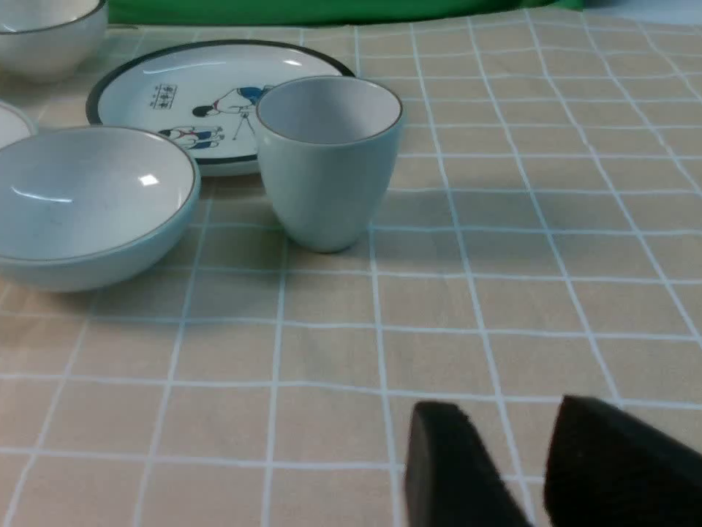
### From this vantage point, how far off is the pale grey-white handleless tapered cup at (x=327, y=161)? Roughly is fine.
~311 mm

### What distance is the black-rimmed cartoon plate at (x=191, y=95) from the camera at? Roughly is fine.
~505 mm

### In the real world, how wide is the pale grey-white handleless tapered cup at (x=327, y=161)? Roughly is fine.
~67 mm

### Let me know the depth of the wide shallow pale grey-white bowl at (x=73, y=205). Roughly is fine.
~396 mm

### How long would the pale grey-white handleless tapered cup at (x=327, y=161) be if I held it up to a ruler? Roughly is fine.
~96 mm

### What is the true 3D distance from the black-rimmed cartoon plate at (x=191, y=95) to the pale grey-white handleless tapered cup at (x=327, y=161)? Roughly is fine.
~228 mm

